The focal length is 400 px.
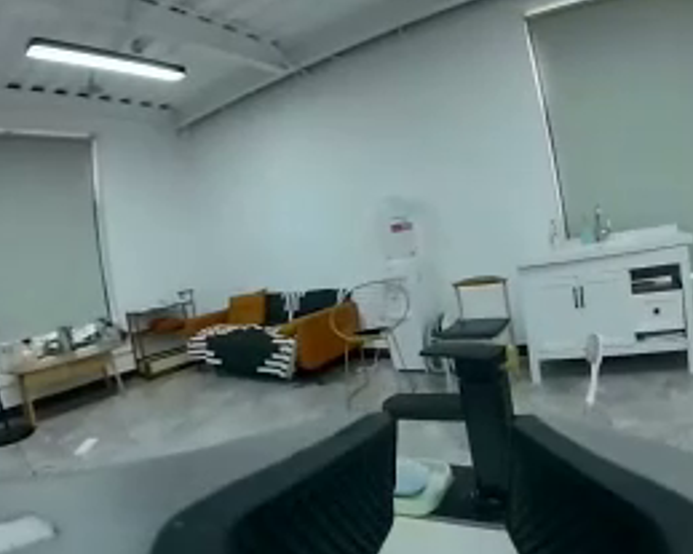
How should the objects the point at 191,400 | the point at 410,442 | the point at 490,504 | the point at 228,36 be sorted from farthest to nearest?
the point at 191,400 > the point at 228,36 > the point at 410,442 > the point at 490,504

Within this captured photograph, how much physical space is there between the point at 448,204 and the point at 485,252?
0.459 metres

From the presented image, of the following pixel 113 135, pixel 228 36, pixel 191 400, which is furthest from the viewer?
pixel 113 135

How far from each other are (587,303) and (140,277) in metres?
4.099

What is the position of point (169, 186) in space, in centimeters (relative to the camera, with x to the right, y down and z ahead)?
(-198.0, -95.4, 441.9)

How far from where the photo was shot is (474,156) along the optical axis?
106.61 inches

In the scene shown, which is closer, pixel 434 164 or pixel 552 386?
pixel 552 386

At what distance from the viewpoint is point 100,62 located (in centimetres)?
236.7

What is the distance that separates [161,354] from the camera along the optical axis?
13.207ft

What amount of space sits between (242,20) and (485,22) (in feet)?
6.048

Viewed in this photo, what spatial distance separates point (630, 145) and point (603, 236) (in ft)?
2.155

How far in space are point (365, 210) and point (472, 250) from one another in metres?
0.970

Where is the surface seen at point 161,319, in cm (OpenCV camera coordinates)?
(-190.2, 46.0, 420.4)

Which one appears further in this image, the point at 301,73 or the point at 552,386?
the point at 301,73

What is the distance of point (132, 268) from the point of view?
413.0 centimetres

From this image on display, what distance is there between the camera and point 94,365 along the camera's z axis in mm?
3595

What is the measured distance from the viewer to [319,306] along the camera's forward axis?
363.8 cm

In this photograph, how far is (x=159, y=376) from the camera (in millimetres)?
4011

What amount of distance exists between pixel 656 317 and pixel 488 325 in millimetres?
959

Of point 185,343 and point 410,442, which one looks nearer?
point 410,442

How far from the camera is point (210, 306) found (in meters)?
4.764

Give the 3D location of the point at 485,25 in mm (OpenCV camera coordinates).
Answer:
(949, -1841, 2471)

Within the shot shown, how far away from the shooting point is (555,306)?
6.773 ft
